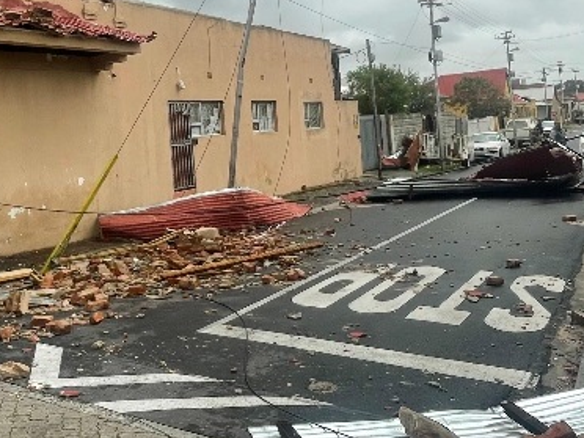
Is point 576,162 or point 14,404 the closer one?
point 14,404

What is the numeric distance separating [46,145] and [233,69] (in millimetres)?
8291

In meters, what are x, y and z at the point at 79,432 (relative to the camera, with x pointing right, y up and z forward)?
(-1.45, -1.44, 5.32)

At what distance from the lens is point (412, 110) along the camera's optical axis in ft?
179

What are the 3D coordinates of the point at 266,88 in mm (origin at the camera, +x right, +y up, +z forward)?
(-795, 3778, 22610)

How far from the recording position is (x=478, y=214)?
17270mm

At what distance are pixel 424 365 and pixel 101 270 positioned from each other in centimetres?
549

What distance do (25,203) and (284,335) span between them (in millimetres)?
7191

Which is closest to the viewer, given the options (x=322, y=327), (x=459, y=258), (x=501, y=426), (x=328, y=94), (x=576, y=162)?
(x=501, y=426)

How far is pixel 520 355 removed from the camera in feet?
23.3

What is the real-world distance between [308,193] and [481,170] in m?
5.13

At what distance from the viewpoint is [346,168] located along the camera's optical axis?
2829cm

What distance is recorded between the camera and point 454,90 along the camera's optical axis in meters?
78.4

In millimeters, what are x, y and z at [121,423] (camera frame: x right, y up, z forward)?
(-1206, -1418, 5542)

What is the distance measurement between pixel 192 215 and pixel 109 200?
2.20 m

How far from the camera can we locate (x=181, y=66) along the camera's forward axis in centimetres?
1860

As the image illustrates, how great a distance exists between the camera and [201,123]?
19.6m

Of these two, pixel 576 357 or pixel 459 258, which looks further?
pixel 459 258

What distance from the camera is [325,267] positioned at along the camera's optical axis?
1140cm

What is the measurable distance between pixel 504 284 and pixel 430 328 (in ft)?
7.66

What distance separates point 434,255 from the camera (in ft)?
40.2

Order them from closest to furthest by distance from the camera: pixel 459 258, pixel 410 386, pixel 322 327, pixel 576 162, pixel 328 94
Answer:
1. pixel 410 386
2. pixel 322 327
3. pixel 459 258
4. pixel 576 162
5. pixel 328 94

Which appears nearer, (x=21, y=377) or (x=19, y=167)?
(x=21, y=377)
